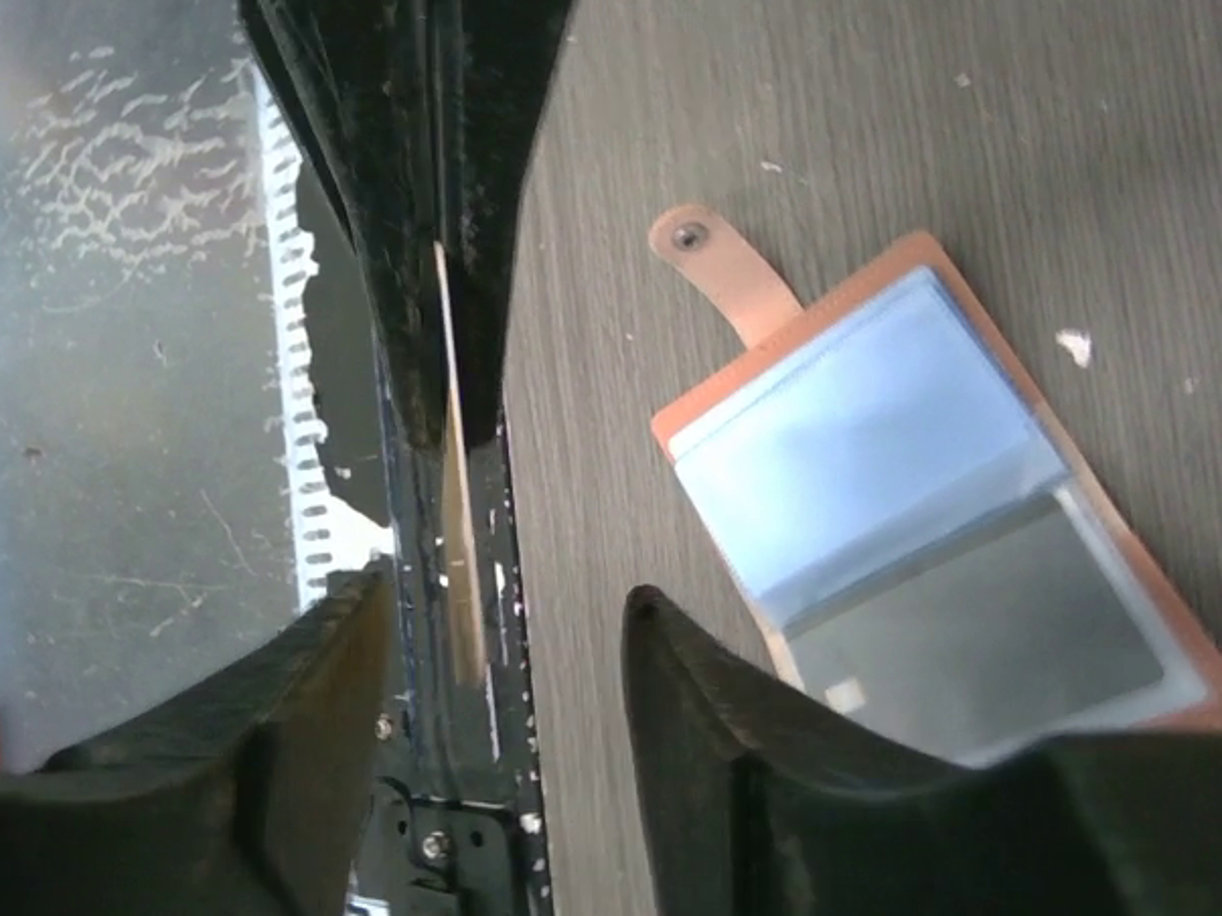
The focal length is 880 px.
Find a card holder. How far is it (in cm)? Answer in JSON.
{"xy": [967, 606], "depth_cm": 23.4}
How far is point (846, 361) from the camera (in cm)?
25.8
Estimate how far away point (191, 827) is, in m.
0.066
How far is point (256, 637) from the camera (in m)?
0.432
